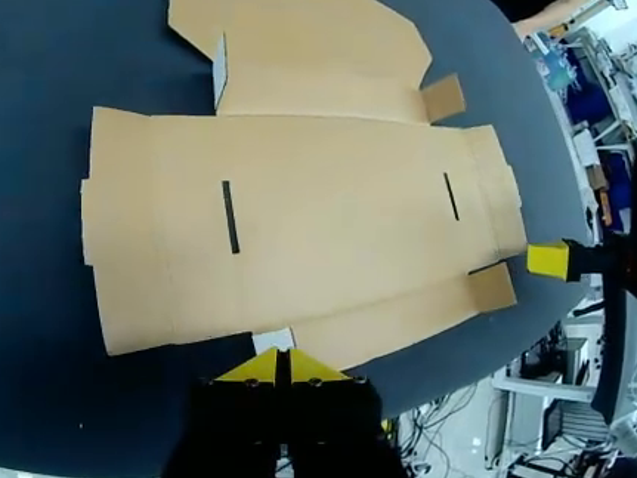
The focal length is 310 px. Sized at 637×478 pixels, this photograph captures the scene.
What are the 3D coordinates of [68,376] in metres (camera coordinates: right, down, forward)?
(-0.140, 0.081, 0.123)

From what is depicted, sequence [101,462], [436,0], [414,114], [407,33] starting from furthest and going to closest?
[436,0] → [407,33] → [414,114] → [101,462]

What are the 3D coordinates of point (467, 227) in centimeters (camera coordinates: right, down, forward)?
(13.7, -1.0, 26.3)

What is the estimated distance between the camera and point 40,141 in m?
0.132

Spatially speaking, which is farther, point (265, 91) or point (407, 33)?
point (407, 33)

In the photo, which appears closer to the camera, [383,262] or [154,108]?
[154,108]

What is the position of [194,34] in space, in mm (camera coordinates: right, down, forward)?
(-88, -153, 183)

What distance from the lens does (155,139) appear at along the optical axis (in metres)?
0.164

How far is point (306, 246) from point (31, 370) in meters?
0.194

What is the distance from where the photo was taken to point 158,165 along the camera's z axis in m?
0.163

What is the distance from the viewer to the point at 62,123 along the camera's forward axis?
0.460 ft

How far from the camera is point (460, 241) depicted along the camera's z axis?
256mm

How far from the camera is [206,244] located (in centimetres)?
17.0

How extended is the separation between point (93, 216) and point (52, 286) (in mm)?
54

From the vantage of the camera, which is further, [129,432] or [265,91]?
[265,91]

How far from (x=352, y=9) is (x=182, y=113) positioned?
21.7 centimetres

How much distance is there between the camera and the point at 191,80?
0.182 m

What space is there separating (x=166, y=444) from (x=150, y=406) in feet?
0.091

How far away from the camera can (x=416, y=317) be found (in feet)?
0.728

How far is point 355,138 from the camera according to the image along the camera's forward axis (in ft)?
0.742

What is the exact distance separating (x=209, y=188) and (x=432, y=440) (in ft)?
4.767

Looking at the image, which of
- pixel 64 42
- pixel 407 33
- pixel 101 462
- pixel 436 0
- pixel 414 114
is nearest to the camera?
pixel 101 462

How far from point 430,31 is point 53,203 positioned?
16.85 inches
